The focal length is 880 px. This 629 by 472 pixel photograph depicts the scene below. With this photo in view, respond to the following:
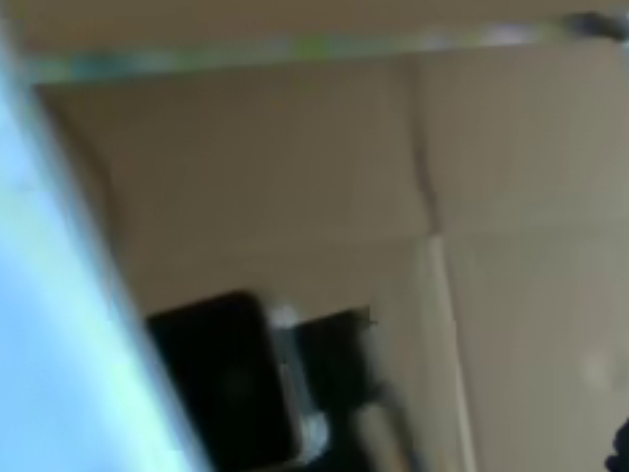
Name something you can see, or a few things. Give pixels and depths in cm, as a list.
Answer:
- cardboard wall [549, 217]: 101.6 cm

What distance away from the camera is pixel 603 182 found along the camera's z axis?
3.371 ft

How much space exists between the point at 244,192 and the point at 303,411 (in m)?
0.79

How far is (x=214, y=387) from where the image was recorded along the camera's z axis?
0.687 ft

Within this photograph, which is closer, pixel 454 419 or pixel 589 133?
pixel 454 419

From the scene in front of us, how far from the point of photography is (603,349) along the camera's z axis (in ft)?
3.27

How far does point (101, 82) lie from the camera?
98.6cm

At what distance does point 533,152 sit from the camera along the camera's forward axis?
1.03 m

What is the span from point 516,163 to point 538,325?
0.18 m

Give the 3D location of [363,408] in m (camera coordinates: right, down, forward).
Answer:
(0.010, 0.039, 0.208)

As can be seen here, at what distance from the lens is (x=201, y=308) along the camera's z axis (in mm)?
217

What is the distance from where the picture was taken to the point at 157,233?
970 millimetres

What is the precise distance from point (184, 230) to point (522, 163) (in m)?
0.39

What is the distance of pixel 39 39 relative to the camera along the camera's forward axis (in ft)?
2.87

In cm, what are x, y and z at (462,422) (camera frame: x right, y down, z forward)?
(15.2, 19.4, 97.2)

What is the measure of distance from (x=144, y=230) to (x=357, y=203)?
240 mm
